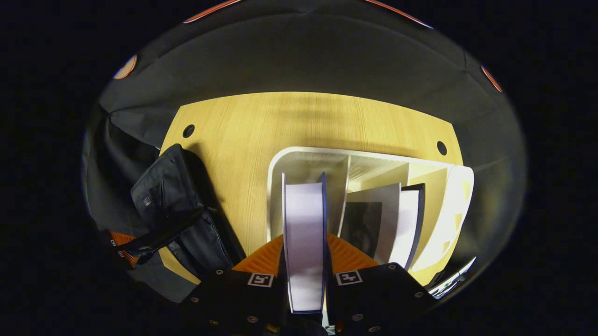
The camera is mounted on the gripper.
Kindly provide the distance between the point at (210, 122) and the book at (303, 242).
~45.2 cm.
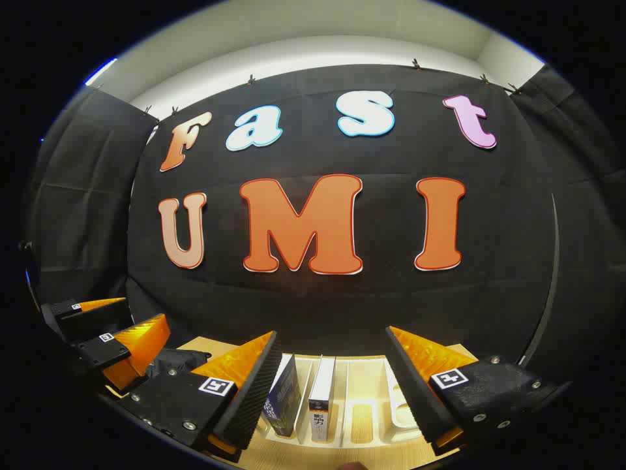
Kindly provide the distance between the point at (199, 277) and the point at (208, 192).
~34.2 cm.
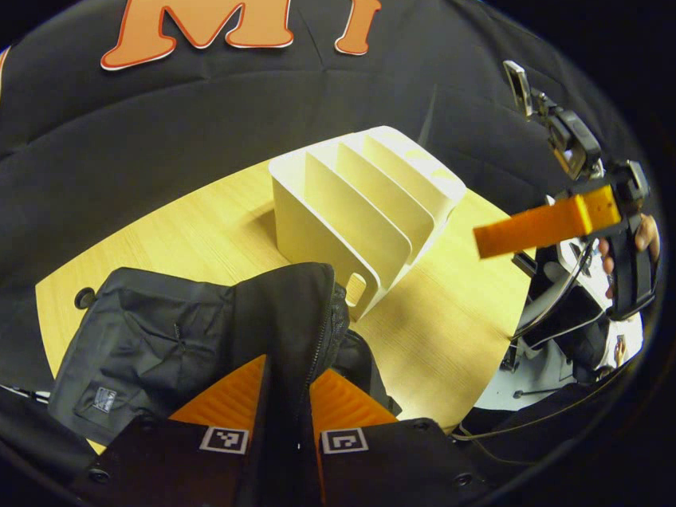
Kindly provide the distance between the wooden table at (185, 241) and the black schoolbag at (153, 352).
~29.2 cm.
